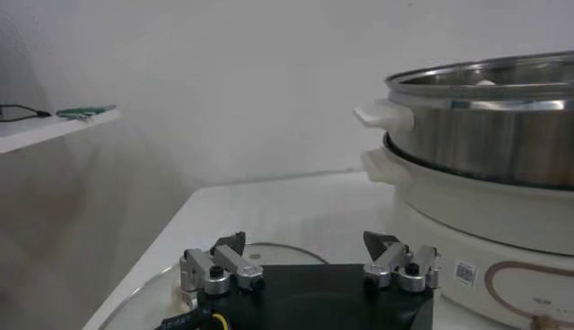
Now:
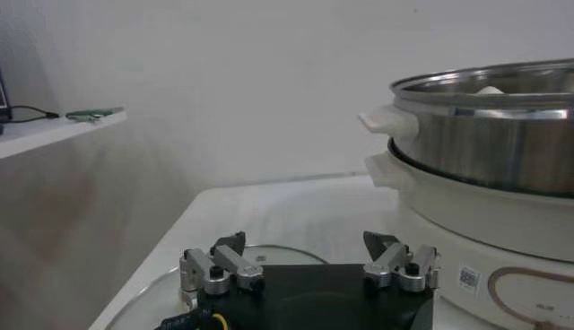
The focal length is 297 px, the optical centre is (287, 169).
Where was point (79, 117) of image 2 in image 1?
[69, 115]
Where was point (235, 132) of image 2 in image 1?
[230, 129]
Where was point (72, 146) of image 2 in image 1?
[64, 145]
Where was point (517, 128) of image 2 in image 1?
[514, 120]
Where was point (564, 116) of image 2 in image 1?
[561, 106]
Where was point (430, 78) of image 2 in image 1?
[427, 72]
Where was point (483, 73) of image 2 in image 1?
[480, 67]
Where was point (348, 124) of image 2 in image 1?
[344, 120]
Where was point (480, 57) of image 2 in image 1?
[475, 52]
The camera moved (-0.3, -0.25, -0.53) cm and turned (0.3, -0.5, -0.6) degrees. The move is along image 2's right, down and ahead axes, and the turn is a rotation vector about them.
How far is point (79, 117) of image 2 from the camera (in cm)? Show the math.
Match in image 1: (69, 115)
Lens distortion: small
Without the rotation = (69, 115) rotated by (-0.3, 0.5, 0.6) degrees = (74, 115)
Disparity in x = 74 - 79 = -5 px, too small to triangulate
Estimated depth ≈ 46.0 cm
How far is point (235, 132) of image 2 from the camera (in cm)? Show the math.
Match in image 1: (230, 129)
Lens distortion: small
Without the rotation = (230, 129) rotated by (-0.3, 0.5, 0.6) degrees = (233, 130)
Disparity in x = 233 - 235 = -2 px, too small to triangulate
Estimated depth ≈ 67.2 cm
